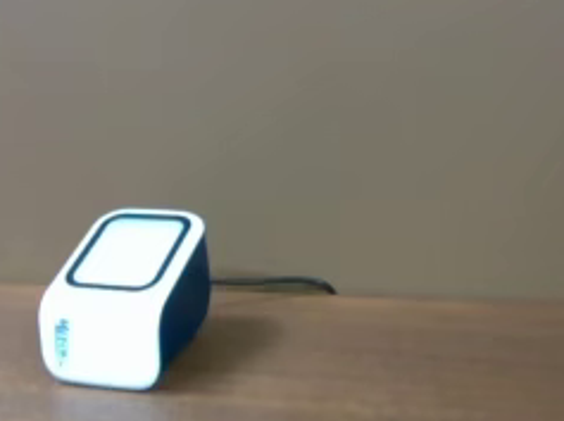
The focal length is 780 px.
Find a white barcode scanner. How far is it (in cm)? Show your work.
Location: (127, 298)
Edges: (41, 299), (208, 299)
Apparent size = 208 - 41 = 167 px
True size ~ 11.2 cm
Depth = focal length * true size / apparent size = 780 * 11.2 / 167 = 52.3 cm
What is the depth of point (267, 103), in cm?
58.4
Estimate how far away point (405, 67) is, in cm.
55.4
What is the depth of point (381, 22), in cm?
54.3
